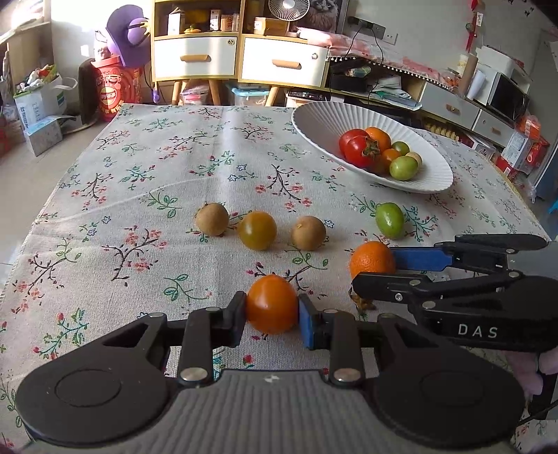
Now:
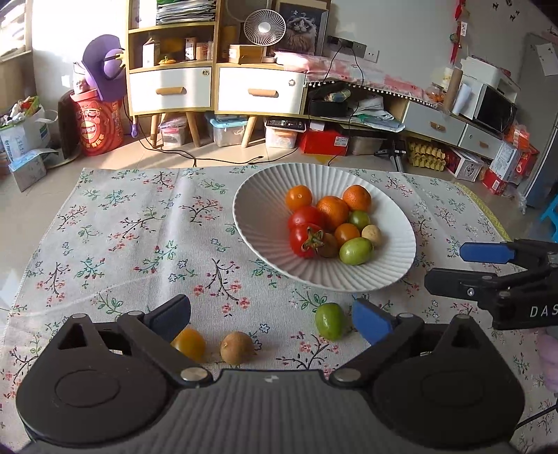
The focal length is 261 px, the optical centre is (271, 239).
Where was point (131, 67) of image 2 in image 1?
[156, 34]
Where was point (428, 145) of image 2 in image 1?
[443, 126]
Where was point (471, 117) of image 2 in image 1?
[485, 103]
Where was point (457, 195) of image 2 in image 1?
[476, 157]
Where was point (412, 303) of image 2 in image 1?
[453, 223]
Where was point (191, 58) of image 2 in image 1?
[215, 29]
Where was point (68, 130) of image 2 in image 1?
[87, 96]
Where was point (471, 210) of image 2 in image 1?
[489, 171]
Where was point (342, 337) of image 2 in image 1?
[401, 238]
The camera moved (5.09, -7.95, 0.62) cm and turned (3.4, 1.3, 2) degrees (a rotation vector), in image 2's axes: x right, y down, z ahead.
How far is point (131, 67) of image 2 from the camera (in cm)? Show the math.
Same point in image 1: (156, 34)
Lens distortion: too large to triangulate
Depth by eye ≈ 77.7 cm
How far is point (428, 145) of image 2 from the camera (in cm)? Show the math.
Same point in image 1: (443, 126)
Lens distortion: too large to triangulate
Depth by eye ≈ 122.1 cm
